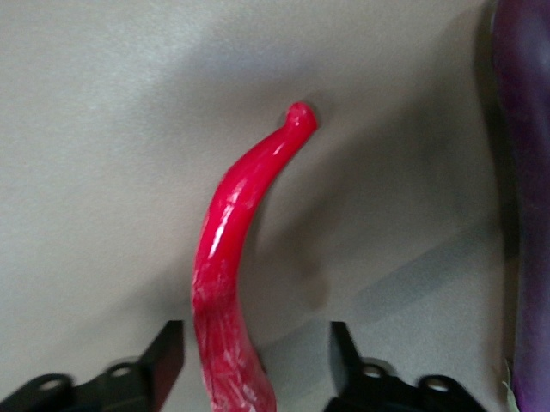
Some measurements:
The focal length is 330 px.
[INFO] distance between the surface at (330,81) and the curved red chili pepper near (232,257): 7.5 cm.
